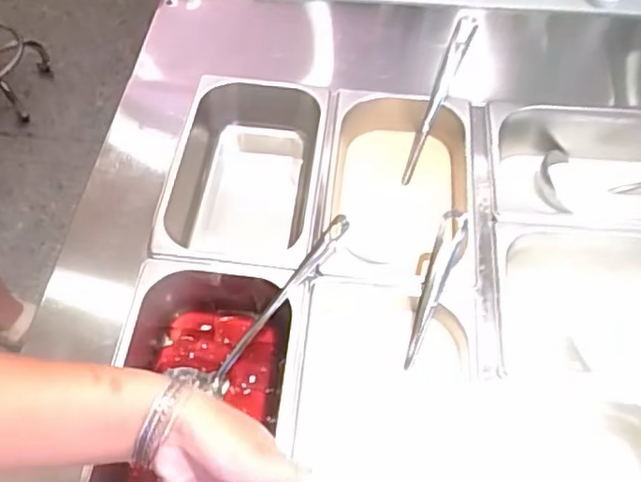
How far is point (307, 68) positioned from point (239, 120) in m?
0.102

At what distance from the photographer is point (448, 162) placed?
72.1 cm

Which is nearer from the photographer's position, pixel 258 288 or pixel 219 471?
pixel 219 471

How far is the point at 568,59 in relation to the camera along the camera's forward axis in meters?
0.765

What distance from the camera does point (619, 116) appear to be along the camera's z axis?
2.173ft

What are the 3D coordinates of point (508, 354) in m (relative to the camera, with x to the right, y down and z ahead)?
(0.167, 0.100, 0.574)

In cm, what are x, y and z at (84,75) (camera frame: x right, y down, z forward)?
(-65.2, -45.8, 178.7)

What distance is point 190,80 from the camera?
2.469 feet

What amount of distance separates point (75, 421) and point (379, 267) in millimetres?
340

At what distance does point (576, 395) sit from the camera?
0.545 m

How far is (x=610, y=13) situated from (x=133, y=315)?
609 mm

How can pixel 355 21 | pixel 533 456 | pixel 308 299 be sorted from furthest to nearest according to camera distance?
pixel 355 21 > pixel 308 299 > pixel 533 456

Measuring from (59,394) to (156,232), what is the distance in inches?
10.62

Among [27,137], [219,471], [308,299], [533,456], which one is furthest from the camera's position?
[27,137]

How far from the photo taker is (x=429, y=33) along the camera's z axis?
762 millimetres

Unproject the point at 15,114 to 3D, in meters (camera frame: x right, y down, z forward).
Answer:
(-0.810, -0.336, 1.716)

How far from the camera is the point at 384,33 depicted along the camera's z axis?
2.555 feet

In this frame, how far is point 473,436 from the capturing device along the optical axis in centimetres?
54.9

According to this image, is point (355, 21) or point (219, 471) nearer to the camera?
point (219, 471)

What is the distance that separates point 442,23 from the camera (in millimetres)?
761

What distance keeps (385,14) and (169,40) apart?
271 mm

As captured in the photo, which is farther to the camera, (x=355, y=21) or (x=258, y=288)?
(x=355, y=21)

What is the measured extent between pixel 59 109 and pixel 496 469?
1.548m
